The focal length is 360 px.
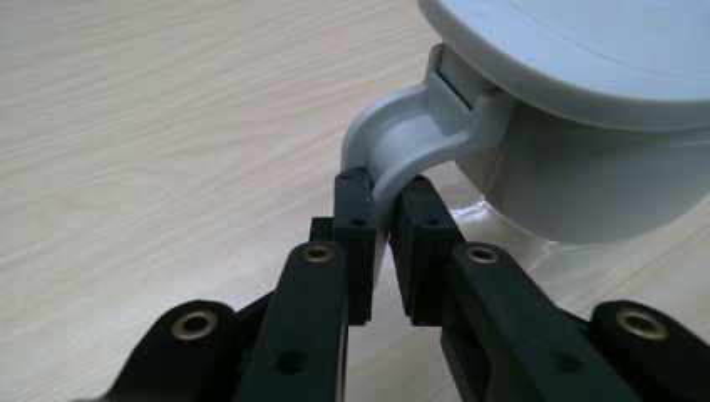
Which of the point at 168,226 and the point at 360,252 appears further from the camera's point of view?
the point at 168,226

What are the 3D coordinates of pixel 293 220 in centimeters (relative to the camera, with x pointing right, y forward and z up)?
(-3.0, 18.1, -0.9)

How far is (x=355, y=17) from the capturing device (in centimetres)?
29.6

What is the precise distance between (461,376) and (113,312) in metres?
0.150

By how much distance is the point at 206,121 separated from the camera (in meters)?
0.224

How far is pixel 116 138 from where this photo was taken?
21.7cm

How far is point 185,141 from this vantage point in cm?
21.4

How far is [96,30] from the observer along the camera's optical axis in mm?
290

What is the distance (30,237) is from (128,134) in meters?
0.074

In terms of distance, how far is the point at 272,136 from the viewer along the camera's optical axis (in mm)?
215

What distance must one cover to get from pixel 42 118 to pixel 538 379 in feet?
0.974

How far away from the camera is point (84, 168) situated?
0.667ft

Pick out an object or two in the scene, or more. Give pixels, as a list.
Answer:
- jug (586, 126)

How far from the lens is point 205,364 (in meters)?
0.052

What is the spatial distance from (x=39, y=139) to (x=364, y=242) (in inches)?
9.48

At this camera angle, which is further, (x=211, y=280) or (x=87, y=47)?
(x=87, y=47)

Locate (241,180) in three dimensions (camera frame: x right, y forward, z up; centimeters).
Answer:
(-6.1, 19.6, 1.1)

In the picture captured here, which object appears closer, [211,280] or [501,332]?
[501,332]
